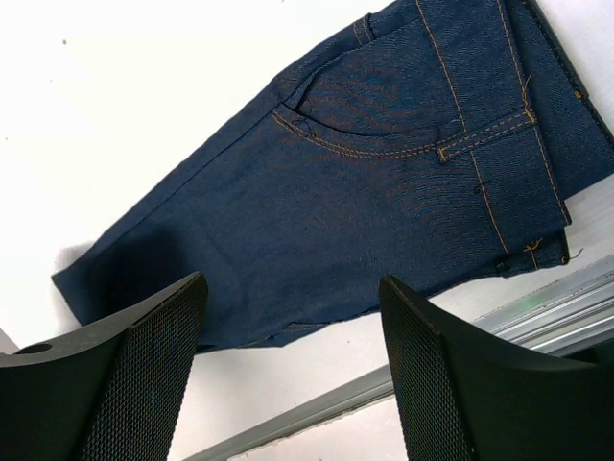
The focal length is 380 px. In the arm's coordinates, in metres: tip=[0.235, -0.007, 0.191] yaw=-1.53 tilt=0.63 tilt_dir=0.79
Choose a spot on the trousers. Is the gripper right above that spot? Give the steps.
Trousers: at (365, 192)
Spot straight below the gripper: (392, 178)
Gap right in the image ≈ -0.021 m
Gap up in the image ≈ -0.015 m
Image right, in the arm's axes = (cos(yaw), sin(yaw)) = (cos(-1.53), sin(-1.53)) = (0.041, -0.999)
Image up, in the arm's axes = (-sin(yaw), cos(yaw)) = (0.999, 0.041)
Move = gap right · image right + gap up · image up = -0.021 · (0.041, -0.999) + (-0.015) · (0.999, 0.041) = (-0.016, 0.020) m
New position = tip + move = (0.235, -0.007) + (-0.016, 0.020) = (0.219, 0.013) m
Distance to move = √((-0.016)² + 0.020²) = 0.026 m
Lined up (within 0.02 m)? 0.026 ≥ 0.02, so no
